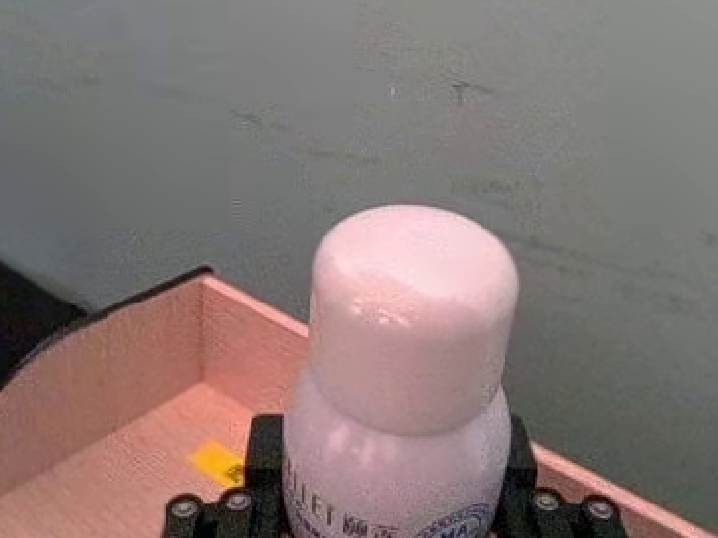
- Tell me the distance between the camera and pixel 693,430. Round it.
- About 32 centimeters.
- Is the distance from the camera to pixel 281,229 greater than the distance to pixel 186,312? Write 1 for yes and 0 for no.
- 1
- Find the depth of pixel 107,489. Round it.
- About 30 centimeters.
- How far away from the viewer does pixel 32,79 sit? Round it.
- About 50 centimeters.
